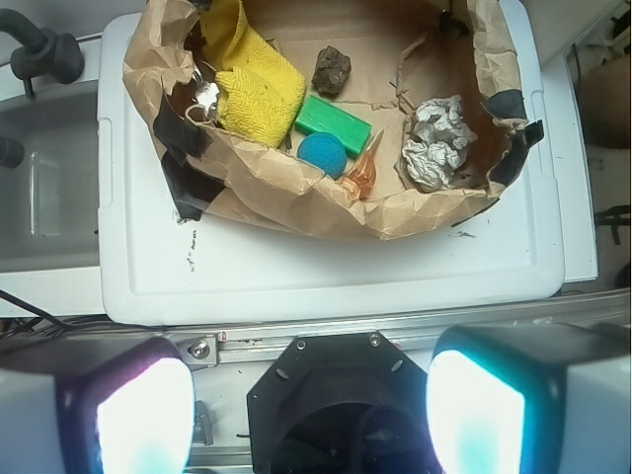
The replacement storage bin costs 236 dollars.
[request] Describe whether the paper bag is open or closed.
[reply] The paper bag is open at the top.
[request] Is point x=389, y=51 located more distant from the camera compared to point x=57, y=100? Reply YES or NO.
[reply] NO
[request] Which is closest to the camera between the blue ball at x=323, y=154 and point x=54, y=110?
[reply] the blue ball at x=323, y=154
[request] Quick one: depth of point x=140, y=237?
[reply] 11.2 in
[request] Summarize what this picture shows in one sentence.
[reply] An open brown paper bag patched with black tape sits on a white surface, holding a yellow cloth, a green block, a blue ball, crumpled paper or foil and a few other small items, with parts of a gripper in the foreground.
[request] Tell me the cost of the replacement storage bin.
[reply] 236 dollars
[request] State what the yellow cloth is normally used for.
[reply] Wiping and cleaning
